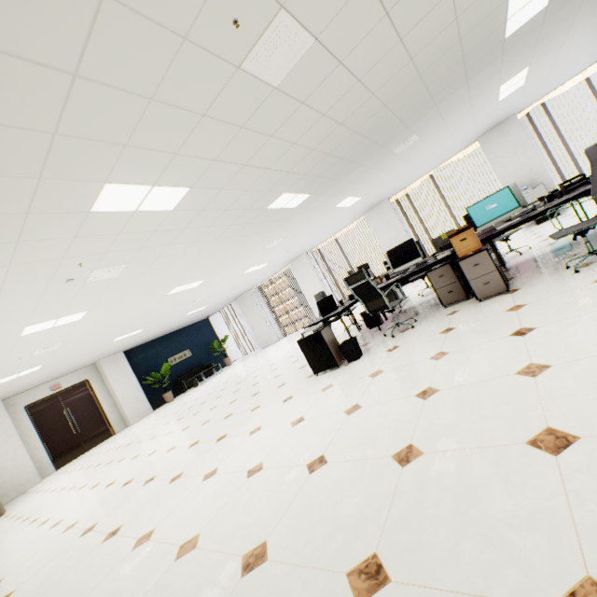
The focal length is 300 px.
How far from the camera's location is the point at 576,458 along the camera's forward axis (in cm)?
129

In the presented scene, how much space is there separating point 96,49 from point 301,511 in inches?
119

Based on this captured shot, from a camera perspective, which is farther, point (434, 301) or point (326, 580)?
point (434, 301)

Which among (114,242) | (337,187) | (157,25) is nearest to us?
(157,25)

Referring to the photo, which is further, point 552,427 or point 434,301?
point 434,301

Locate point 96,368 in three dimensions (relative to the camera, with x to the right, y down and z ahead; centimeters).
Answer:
(-843, 294, 1246)

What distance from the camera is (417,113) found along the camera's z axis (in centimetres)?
489

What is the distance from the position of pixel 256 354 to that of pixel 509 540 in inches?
555

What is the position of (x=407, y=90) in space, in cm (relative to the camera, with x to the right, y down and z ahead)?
(145, -279, 399)

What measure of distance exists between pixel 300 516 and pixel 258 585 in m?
0.40

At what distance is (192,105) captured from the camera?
8.07 feet

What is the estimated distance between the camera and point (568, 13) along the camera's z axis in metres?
4.24

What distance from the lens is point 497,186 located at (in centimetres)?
959

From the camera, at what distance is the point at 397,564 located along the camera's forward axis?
48.7 inches

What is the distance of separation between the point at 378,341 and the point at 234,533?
3.49 meters

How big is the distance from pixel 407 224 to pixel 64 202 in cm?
1074

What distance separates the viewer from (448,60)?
3.80 metres

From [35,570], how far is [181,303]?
24.1 feet

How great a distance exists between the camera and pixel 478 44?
380 centimetres

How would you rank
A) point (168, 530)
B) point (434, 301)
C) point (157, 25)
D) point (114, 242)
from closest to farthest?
1. point (157, 25)
2. point (168, 530)
3. point (114, 242)
4. point (434, 301)

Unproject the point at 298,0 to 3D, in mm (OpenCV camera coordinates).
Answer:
(-3, -2059, 2062)

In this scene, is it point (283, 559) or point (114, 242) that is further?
point (114, 242)

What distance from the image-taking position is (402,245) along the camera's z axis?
17.9 feet
